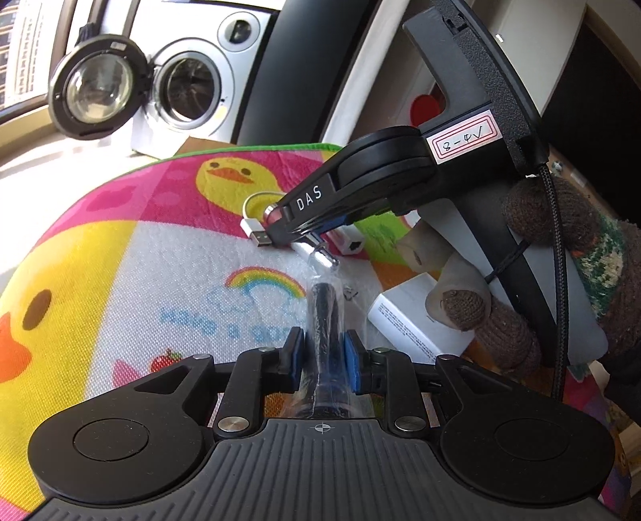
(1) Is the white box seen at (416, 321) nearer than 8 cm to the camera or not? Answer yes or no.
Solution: No
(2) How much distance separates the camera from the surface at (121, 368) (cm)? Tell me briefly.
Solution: The surface at (121, 368) sits 11.3 cm from the camera.
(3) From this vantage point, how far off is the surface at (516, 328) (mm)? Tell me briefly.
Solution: The surface at (516, 328) is at a depth of 114 mm.
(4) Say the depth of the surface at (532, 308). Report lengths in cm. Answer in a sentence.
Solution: The estimated depth of the surface at (532, 308) from the camera is 11.4 cm.
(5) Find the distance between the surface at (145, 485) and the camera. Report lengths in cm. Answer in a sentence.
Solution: The distance from the camera to the surface at (145, 485) is 3.6 cm.
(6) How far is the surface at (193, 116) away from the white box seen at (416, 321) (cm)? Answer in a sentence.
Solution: The segment joining the surface at (193, 116) and the white box seen at (416, 321) has a length of 142.5 cm.
